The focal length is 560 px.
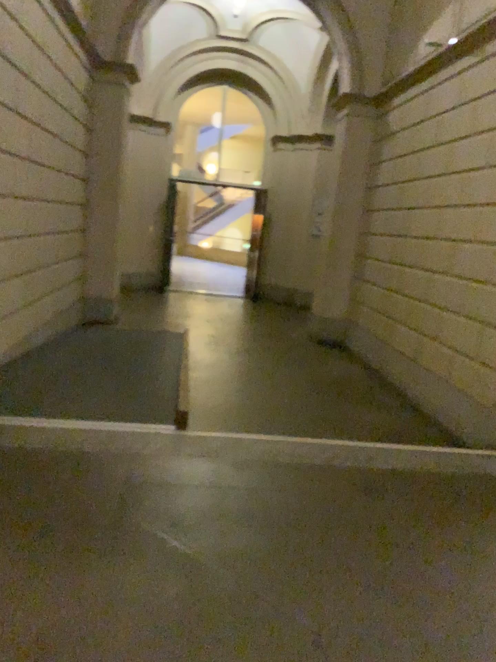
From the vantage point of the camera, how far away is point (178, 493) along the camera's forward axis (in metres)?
2.13

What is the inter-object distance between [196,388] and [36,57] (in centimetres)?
282

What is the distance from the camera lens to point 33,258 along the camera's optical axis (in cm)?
440

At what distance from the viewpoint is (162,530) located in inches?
74.0

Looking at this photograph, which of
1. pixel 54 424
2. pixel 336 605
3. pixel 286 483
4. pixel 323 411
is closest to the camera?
pixel 336 605

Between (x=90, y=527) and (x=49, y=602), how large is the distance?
37 centimetres

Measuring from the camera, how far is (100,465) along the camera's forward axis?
2299mm

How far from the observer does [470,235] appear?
4.21 metres

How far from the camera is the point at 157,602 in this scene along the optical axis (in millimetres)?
1526

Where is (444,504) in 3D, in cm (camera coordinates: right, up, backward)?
(81, -74, -229)

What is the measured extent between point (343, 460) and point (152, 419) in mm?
1077

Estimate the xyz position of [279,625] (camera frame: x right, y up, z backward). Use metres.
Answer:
(0.09, -0.81, -1.50)

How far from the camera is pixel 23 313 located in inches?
167

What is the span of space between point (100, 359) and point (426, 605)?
3188 mm

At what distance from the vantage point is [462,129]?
4.47 meters

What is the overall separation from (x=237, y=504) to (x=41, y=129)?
3494mm

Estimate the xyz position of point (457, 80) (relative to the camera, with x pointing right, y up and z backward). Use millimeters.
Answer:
(1742, 2017, -4602)

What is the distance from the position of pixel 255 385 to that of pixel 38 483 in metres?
3.01

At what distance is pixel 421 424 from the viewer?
444 cm

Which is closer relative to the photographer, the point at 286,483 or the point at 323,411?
the point at 286,483

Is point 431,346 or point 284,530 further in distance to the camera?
point 431,346

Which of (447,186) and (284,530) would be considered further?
(447,186)

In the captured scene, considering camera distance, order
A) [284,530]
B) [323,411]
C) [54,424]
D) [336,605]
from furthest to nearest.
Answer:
[323,411], [54,424], [284,530], [336,605]
